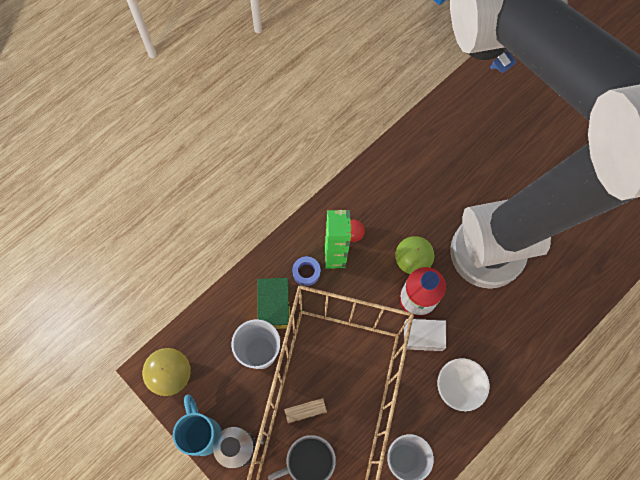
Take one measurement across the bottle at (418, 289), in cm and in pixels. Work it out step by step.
Real span ~ 6.5 cm
Edges: (405, 283), (439, 300)
Span in pixels = sqrt((439 - 405)**2 + (300 - 283)**2) = 38 px
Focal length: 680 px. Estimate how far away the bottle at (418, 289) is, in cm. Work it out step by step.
Distance = focal length * real span / span in pixels = 680 * 6.5 / 38 = 116.3 cm
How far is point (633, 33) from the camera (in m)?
1.479
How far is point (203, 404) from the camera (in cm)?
122.6
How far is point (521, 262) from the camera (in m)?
1.279
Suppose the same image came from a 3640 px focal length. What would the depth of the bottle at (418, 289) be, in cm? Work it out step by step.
Distance = focal length * real span / span in pixels = 3640 * 6.5 / 38 = 622.6 cm
